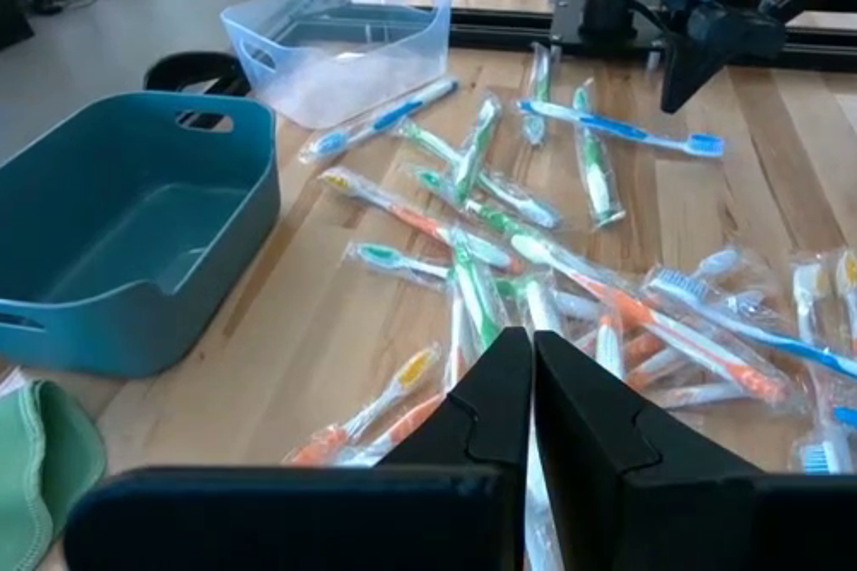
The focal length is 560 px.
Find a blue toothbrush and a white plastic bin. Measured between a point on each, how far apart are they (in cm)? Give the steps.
Blue toothbrush: at (703, 144), depth ≈ 47.8 cm
White plastic bin: at (315, 64), depth ≈ 48.2 cm
Gap in the image plane ≈ 34.5 cm
Depth gap = 48.2 - 47.8 = 0.4 cm
Straight-line distance = √(gap in the image plane² + depth gap²) = √(34.5² + 0.4²) = 34.5 cm
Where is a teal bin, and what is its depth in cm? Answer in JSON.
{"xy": [98, 243], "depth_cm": 39.8}
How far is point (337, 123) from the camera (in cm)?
52.8
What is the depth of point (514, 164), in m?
0.474
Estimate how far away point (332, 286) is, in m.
0.373
